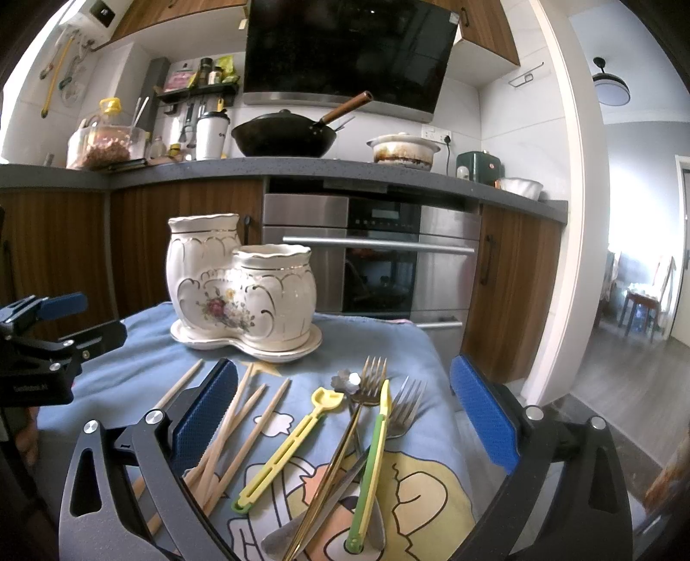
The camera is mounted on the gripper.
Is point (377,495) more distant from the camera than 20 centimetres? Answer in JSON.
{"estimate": false}
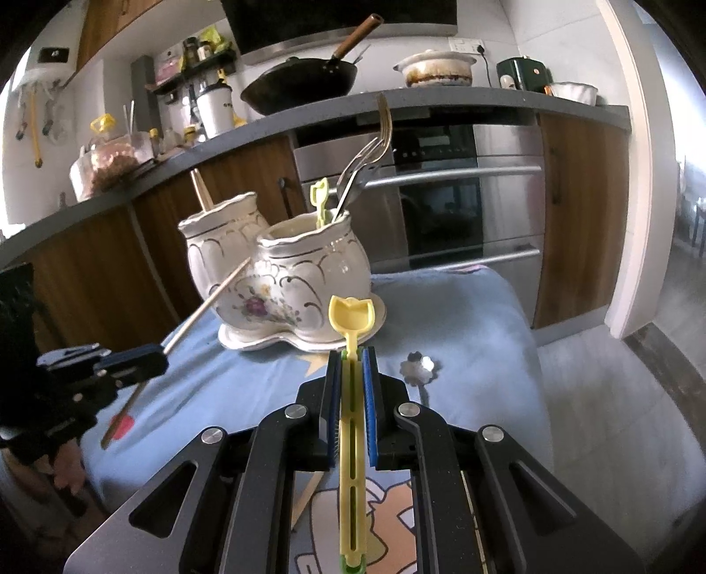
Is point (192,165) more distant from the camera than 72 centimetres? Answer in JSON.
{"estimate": false}
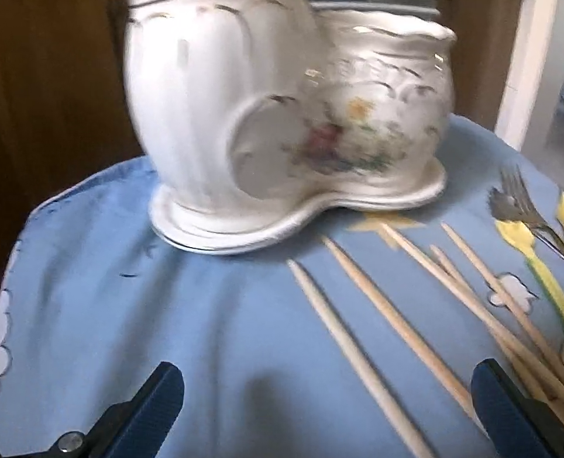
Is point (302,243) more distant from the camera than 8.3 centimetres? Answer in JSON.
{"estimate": true}
